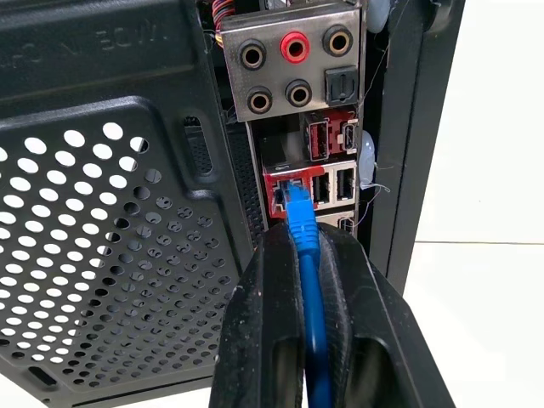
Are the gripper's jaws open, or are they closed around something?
Closed around something
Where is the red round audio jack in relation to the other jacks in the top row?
The red round jack is between two black-ringed jacks in the top row.
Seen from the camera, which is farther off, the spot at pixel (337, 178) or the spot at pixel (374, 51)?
spot at pixel (337, 178)
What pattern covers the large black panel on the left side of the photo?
Rows of round holes
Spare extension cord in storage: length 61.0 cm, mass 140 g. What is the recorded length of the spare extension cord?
61.0 cm
